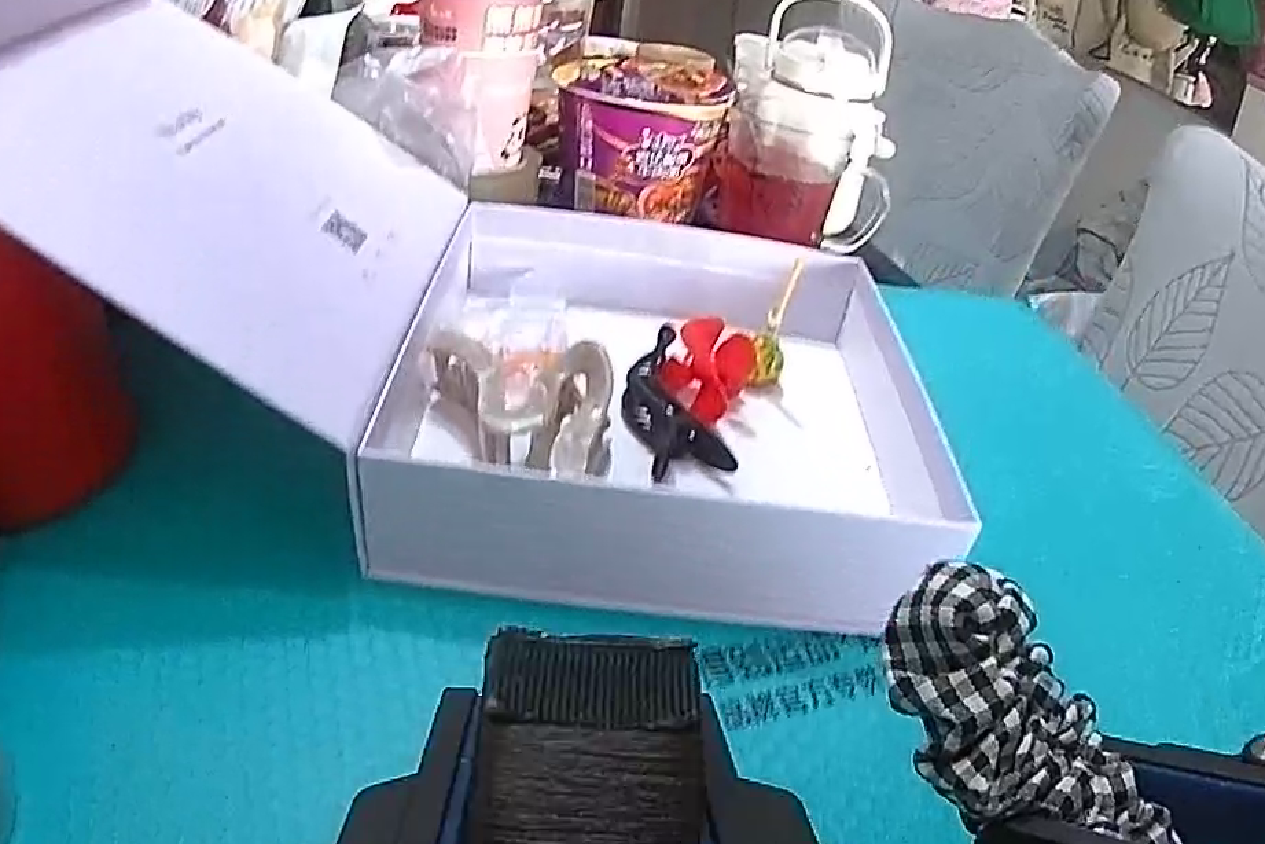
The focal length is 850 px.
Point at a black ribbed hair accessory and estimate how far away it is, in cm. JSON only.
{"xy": [583, 803], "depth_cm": 8.5}
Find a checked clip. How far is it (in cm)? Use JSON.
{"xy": [984, 681], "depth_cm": 13.0}
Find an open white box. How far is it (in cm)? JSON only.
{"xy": [653, 535], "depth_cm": 28.5}
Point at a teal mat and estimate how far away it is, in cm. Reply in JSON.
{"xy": [243, 609], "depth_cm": 28.9}
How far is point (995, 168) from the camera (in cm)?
74.0
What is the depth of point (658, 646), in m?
0.102
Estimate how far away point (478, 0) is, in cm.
45.0
